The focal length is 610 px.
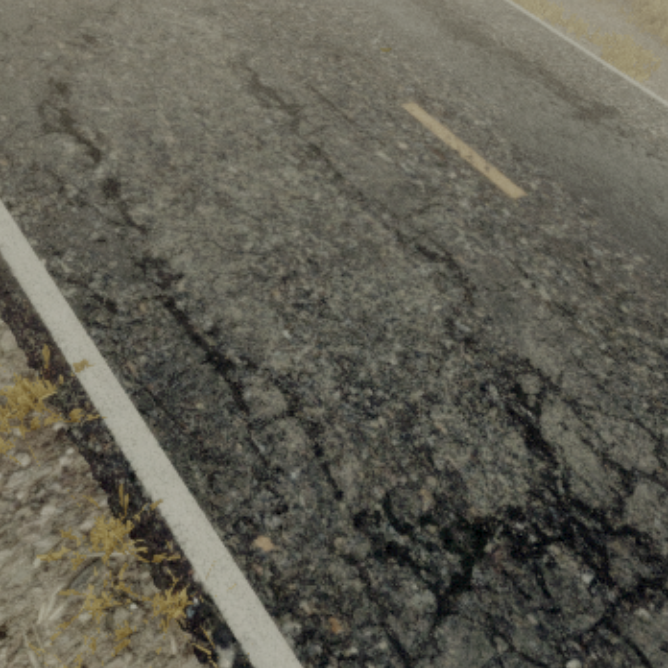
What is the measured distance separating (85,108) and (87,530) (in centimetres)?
342

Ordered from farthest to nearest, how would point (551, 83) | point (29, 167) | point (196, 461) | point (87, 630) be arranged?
point (551, 83)
point (29, 167)
point (196, 461)
point (87, 630)

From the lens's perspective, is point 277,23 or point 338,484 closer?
point 338,484

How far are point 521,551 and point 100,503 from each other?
217 centimetres

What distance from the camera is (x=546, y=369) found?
3968mm

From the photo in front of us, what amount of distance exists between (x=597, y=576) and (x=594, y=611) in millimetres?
185

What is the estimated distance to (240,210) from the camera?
14.8 ft

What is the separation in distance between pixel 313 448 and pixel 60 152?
298cm

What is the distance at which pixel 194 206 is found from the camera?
14.7 feet

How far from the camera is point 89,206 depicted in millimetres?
4331

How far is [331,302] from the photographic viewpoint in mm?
4077

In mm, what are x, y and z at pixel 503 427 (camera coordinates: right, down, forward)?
(1035, 564, 3641)

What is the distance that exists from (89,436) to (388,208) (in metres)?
2.70

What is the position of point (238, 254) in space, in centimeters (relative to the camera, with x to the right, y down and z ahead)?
(-63, -54, 423)

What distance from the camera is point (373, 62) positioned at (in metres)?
6.24

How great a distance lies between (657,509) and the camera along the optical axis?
3.42m

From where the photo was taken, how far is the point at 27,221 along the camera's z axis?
13.7ft

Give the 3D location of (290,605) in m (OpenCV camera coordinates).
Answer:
(-0.19, 1.27, 2.89)

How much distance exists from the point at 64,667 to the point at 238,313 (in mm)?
2043

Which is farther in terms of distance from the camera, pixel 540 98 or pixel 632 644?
pixel 540 98

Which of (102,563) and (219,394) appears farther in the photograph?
(219,394)

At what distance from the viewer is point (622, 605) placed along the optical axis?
3057mm

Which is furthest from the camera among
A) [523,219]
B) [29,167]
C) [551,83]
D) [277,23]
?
[551,83]
